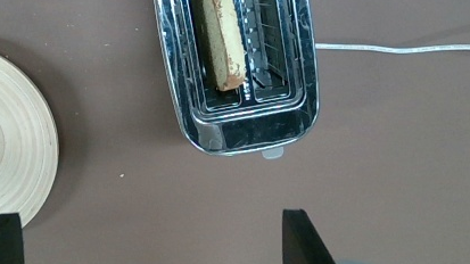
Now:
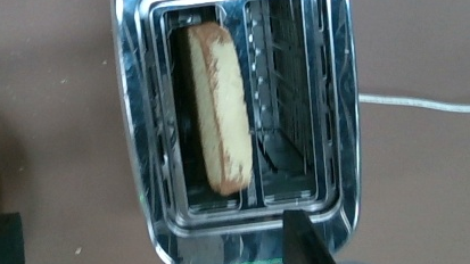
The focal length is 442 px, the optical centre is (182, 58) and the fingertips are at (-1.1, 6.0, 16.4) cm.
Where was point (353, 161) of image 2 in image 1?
[312, 68]
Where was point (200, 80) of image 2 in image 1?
[211, 16]
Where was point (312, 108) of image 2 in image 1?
[283, 35]
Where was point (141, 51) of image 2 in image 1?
[172, 4]
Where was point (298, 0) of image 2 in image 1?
out of view
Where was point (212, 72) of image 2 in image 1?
[218, 8]
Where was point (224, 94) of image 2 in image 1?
[226, 21]
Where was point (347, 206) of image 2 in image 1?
[310, 100]
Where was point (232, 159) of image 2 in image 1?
[233, 60]
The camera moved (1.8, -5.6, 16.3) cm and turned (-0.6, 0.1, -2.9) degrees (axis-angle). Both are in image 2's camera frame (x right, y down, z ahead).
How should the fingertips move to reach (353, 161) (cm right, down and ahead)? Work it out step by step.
Match in image 1: (312, 68)
Lens distortion: small
Without the rotation = (312, 68) rotated by (0.6, -0.1, 2.9) degrees = (311, 70)
Shift in y = 70 - 161 = -91 px
Pixels from centre = 70 - 58 = 12 px
Depth = (focal length * move down - pixels from centre * move ahead) / shift = (442 * (-5.6) - 12 * 16.3) / (-91) = (-2475.2 - 195.6) / (-91) = -2670.8 / (-91) = 29.3 cm
Right of the camera = (x - centre x) * depth / focal length = (353 - 182) * 29.3 / 442 = 11.3 cm
Down from the camera = (y - centre y) * depth / focal length = (161 - 58) * 29.3 / 442 = 6.8 cm
Offset = (right, down, depth) - fingertips = (11.3, 6.8, 29.3) - (-1.1, 6.0, 16.4) = (12.4, 0.8, 12.9) cm
If I closed now, would that point be between the fingertips? no
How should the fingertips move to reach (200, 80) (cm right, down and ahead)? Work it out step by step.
Match in image 1: (211, 16)
Lens distortion: small
Without the rotation = (211, 16) rotated by (0.6, -0.1, 2.9) degrees = (212, 13)
Shift in y = 13 - 80 = -67 px
Pixels from centre = 13 - 58 = -45 px
Depth = (focal length * move down - pixels from centre * move ahead) / shift = (442 * (-5.6) - (-45) * 16.3) / (-67) = (-2475.2 - (-733.5)) / (-67) = -1741.7 / (-67) = 26.0 cm
Right of the camera = (x - centre x) * depth / focal length = (200 - 182) * 26.0 / 442 = 1.1 cm
Down from the camera = (y - centre y) * depth / focal length = (80 - 58) * 26.0 / 442 = 1.3 cm
Offset = (right, down, depth) - fingertips = (1.1, 1.3, 26.0) - (-1.1, 6.0, 16.4) = (2.2, -4.7, 9.6) cm
If I closed now, would that point be between the fingertips? no
